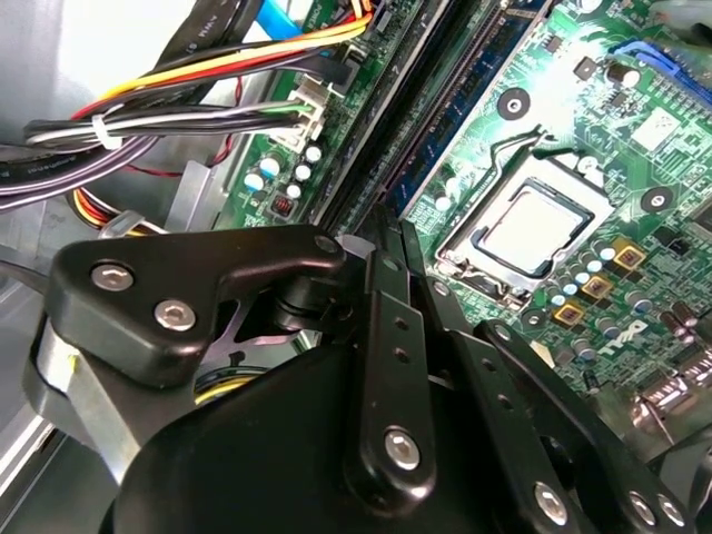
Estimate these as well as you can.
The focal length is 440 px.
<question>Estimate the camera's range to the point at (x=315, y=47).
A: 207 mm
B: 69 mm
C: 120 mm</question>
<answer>C</answer>
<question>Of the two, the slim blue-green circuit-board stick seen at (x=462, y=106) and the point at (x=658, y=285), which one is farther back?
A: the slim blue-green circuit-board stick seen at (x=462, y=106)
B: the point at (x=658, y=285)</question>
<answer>B</answer>
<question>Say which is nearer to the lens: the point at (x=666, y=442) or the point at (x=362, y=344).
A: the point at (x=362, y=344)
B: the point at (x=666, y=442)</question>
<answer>A</answer>
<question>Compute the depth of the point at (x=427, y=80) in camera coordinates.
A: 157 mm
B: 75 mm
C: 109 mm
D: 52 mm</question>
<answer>A</answer>
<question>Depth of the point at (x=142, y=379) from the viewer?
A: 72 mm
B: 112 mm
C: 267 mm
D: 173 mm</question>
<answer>A</answer>
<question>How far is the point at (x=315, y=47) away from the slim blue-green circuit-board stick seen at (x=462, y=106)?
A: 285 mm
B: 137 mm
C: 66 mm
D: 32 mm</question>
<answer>C</answer>
